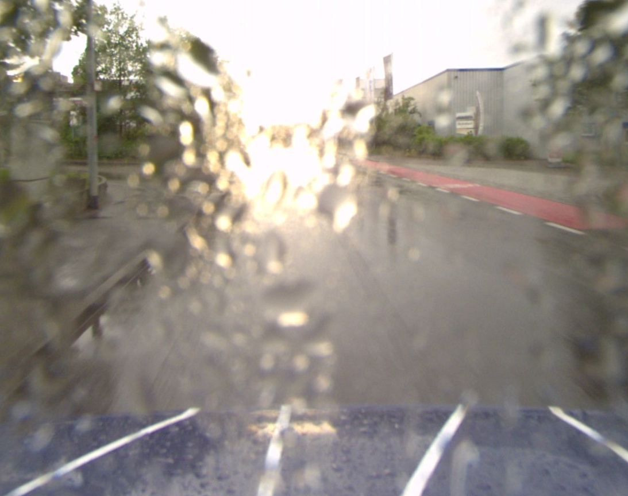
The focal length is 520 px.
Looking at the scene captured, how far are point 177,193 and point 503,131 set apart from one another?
846 inches

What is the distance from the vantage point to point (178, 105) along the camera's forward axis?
1240 inches

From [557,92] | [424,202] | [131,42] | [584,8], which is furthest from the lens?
[131,42]

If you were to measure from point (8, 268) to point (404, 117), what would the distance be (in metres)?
31.4

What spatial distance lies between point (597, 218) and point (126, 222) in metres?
8.42

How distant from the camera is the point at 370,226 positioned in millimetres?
9144

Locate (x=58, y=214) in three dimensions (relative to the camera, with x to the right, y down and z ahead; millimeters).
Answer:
(-4268, -566, 8565)

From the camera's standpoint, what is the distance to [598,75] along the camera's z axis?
10.6m

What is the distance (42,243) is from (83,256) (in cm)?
114

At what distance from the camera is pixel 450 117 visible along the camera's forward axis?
34976 millimetres

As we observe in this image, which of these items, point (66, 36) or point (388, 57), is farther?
point (388, 57)

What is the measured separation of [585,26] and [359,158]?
21546mm

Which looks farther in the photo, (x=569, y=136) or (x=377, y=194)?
(x=569, y=136)

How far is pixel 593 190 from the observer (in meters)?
13.4

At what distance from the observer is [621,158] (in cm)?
2401

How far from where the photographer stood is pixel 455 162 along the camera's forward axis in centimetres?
2627

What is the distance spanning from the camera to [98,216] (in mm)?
9953

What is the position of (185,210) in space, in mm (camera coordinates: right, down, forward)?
(-2813, -854, 11290)

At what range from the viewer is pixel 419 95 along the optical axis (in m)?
44.1

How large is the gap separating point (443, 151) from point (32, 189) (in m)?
27.0

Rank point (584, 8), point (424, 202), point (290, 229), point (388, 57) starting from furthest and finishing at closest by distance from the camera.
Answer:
point (388, 57)
point (424, 202)
point (584, 8)
point (290, 229)

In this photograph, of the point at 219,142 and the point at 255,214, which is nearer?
the point at 255,214

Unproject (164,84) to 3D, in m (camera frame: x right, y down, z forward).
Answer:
(-9.03, -9.79, 29.66)
